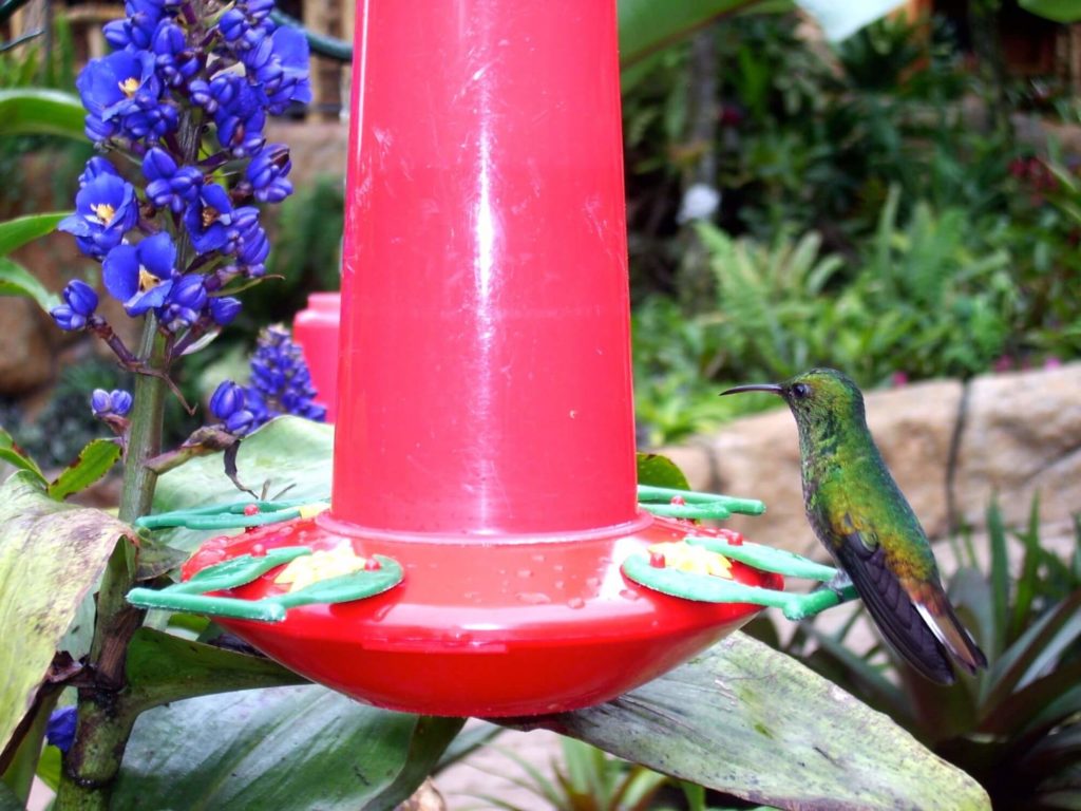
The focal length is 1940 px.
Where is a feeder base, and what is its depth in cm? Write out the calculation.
Position in the image: (487, 617)
Edge pixels: (184, 573), (746, 621)
Size in the image = sqrt((746 - 184)**2 + (621 - 573)**2) = 564 px
Actual size ~ 16.0 cm
Distance = focal length * actual size / size in the image = 1940 * 16.0 / 564 = 55.0 cm
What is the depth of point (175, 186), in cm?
60.0
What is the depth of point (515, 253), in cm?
59.4
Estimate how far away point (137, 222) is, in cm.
61.2
